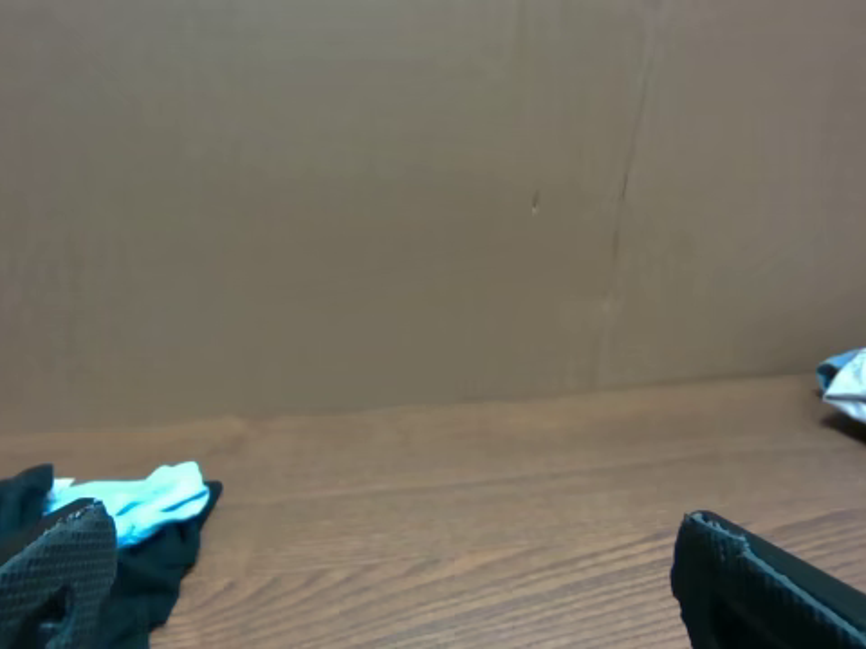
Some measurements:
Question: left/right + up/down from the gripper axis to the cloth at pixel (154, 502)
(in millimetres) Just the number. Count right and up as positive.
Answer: -185, -241

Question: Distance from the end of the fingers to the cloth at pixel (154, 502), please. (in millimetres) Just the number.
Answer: 404

